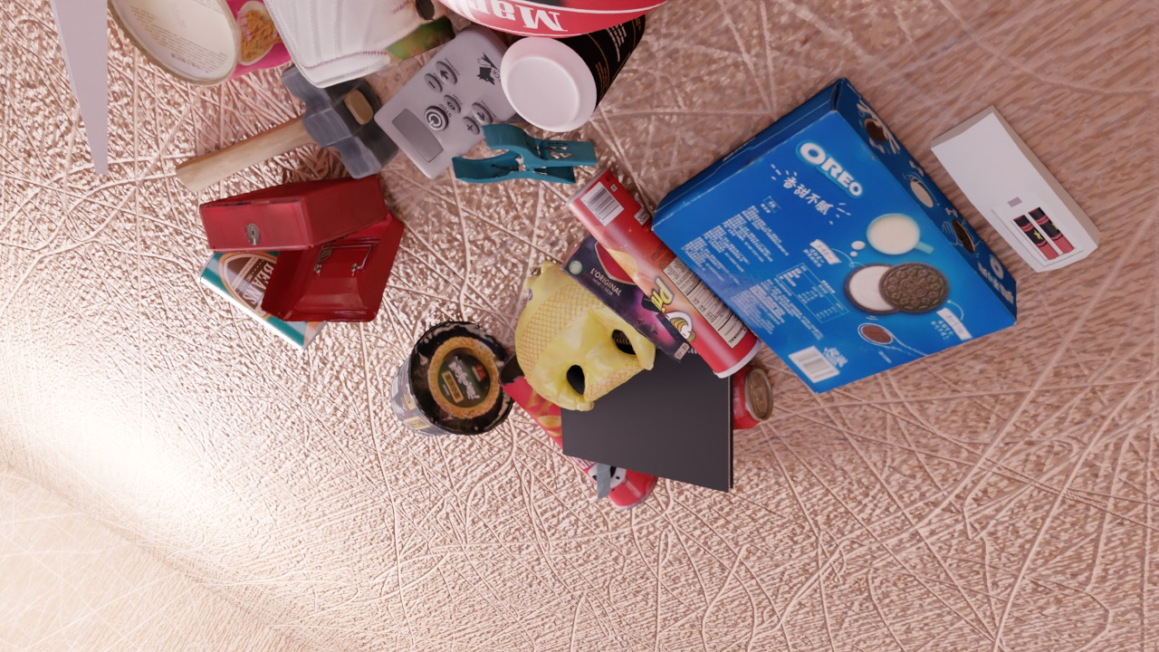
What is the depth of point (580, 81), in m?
0.57
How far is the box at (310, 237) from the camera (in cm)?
87.1
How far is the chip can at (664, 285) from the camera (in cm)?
75.8
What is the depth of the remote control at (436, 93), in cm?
68.4
